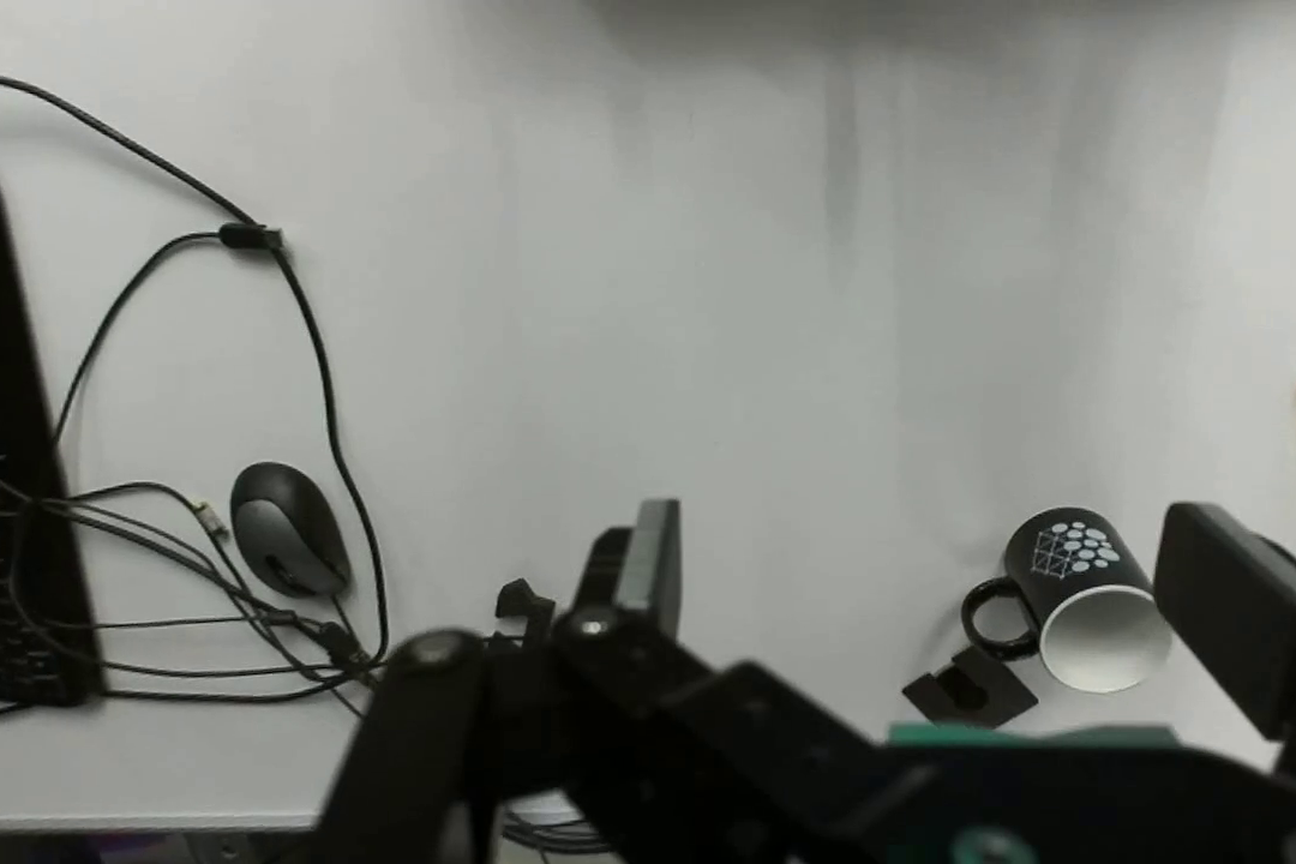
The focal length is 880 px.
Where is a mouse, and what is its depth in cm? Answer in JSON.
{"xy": [286, 529], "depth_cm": 64.2}
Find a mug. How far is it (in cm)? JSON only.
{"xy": [1080, 586], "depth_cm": 56.0}
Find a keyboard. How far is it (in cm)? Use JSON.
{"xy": [35, 676], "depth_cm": 74.7}
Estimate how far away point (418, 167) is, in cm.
56.9
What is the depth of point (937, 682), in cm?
69.9
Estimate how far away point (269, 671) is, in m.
0.740
